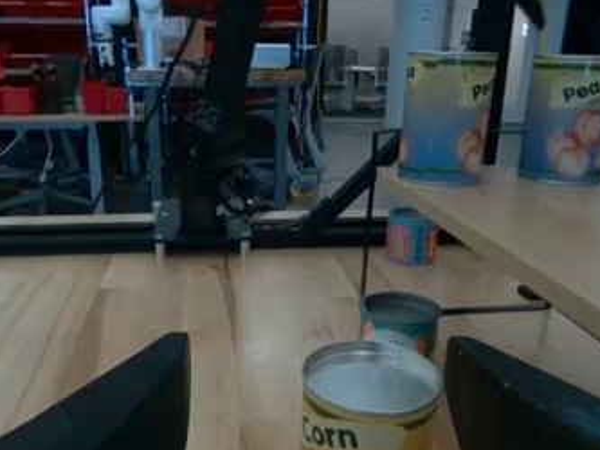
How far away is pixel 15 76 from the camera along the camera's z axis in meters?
3.264

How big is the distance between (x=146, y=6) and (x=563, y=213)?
8.442 feet

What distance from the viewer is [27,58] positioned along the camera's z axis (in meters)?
3.435

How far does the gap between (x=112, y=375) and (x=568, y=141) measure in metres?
0.458

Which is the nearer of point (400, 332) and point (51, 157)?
point (400, 332)

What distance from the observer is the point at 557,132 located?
46.8cm

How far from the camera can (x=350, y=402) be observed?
0.859ft

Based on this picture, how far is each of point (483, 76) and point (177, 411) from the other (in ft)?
1.367

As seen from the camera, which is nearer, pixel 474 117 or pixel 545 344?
pixel 474 117

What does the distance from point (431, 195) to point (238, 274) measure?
1.004 ft

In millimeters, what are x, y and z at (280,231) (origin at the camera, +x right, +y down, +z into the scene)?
(-27, 9, 776)

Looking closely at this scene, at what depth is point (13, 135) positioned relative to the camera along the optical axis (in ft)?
11.203

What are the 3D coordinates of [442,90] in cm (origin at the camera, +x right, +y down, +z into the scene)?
(10.6, -10.0, 45.0)

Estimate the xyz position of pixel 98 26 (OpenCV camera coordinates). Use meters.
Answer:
(-0.988, -0.968, 2.875)

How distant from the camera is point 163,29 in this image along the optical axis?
2.612 meters

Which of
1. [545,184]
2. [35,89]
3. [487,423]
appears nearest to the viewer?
[487,423]

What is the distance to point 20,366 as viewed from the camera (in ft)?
1.520

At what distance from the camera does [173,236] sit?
2.445 ft

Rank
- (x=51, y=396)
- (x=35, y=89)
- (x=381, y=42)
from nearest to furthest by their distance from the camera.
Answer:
(x=51, y=396), (x=35, y=89), (x=381, y=42)

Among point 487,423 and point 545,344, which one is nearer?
point 487,423

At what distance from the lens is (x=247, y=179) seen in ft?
2.615

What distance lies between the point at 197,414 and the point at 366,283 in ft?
0.987

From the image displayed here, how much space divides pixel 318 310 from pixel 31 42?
3773mm
